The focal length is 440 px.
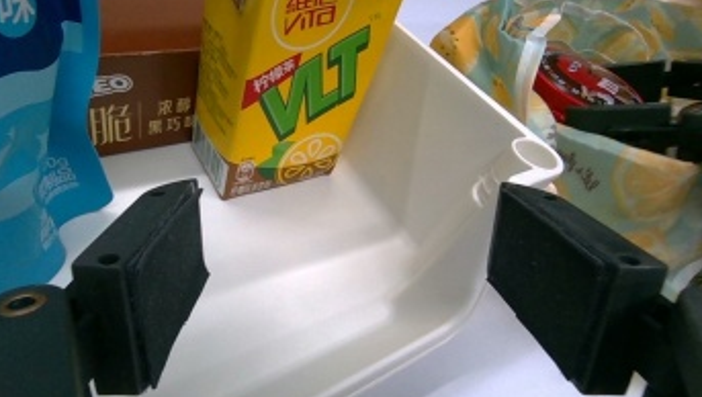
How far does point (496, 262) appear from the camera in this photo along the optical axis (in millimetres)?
110

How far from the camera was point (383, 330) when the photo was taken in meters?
0.180

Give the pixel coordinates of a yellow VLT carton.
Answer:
[295,70]

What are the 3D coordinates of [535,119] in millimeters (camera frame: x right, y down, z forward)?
(74, -32, 187)

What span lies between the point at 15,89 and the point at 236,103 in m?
0.076

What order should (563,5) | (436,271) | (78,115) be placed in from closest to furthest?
(78,115), (436,271), (563,5)

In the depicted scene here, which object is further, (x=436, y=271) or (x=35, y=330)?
(x=436, y=271)

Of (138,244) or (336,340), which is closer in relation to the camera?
(138,244)

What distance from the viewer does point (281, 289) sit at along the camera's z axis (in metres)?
0.183

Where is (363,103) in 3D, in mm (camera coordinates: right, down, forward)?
(6, -48, 227)

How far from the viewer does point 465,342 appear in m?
0.195

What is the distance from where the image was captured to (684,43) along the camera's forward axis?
31.1cm

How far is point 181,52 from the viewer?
0.604 feet

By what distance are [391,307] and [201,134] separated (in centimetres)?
11.7

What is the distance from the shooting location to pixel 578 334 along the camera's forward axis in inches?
3.21

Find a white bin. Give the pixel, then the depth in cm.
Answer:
(428, 170), 20.2 cm

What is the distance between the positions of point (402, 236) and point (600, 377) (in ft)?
0.465

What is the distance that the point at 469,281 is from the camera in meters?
0.161

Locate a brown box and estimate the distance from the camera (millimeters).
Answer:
(140,89), 185 millimeters
